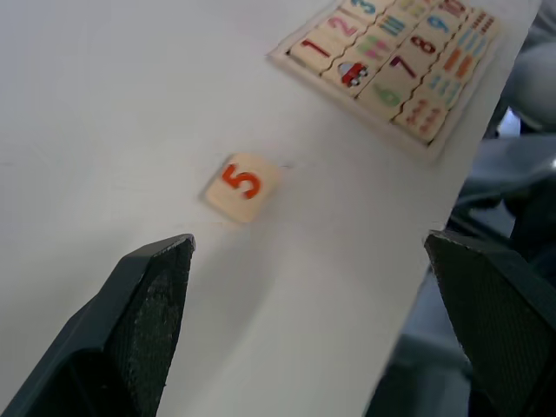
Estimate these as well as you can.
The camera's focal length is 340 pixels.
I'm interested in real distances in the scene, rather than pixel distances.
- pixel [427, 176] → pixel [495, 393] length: 161 millimeters
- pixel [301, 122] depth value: 208 millimeters
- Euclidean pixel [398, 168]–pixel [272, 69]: 103 millimeters
